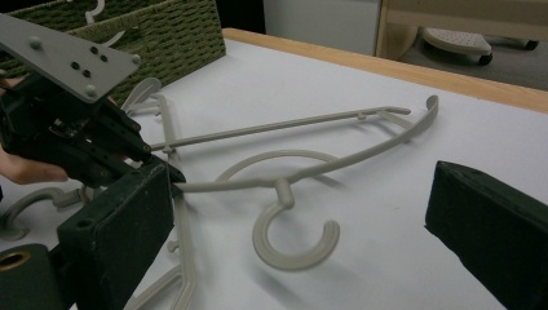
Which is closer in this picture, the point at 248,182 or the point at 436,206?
the point at 436,206

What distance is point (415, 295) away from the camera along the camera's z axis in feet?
0.65

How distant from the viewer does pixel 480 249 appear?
7.4 centimetres

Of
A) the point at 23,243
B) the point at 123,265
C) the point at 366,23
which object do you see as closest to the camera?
the point at 123,265

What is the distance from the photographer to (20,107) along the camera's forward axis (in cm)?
18.2

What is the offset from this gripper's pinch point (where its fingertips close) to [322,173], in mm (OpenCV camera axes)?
(41, 13, 173)

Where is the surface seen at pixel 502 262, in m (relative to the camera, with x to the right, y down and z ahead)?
(0.056, 0.026, 0.068)

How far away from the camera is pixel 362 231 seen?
0.783 feet

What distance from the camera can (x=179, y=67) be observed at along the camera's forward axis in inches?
19.10

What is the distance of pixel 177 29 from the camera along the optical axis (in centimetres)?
45.9

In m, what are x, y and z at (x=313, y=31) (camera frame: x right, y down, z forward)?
(0.225, -0.695, 1.581)

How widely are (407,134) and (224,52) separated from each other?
380mm

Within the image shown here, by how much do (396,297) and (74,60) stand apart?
27.2 cm

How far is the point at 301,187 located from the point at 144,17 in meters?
0.35

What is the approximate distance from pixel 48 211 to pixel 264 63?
375 mm

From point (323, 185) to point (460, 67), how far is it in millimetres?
1704

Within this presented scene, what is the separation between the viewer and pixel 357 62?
49.4cm

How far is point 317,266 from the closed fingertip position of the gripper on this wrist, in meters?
0.14

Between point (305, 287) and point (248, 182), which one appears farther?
point (248, 182)

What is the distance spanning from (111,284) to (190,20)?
0.49 m

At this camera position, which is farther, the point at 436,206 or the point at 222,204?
the point at 222,204

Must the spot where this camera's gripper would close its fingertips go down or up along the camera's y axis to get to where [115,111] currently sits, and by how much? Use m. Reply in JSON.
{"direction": "up", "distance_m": 0.044}

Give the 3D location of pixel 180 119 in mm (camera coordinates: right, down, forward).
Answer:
(-132, -50, 397)

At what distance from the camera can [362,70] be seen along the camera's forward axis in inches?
18.57

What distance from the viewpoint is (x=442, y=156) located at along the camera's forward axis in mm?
290

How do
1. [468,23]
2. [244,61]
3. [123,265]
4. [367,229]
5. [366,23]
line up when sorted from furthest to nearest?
[366,23] → [468,23] → [244,61] → [367,229] → [123,265]

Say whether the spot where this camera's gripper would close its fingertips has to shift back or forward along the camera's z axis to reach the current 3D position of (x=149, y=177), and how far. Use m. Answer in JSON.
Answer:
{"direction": "back", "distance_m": 0.034}
